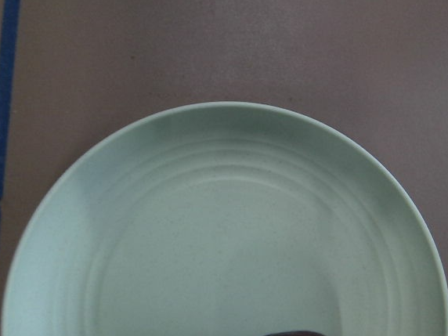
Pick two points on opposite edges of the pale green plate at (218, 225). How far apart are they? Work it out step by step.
True span ≈ 20.6 cm
Edges: (27, 229), (427, 229)
Apparent span = 427 - 27 = 400 px
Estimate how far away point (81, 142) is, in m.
0.219
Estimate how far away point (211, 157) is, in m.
0.209
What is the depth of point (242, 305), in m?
0.206
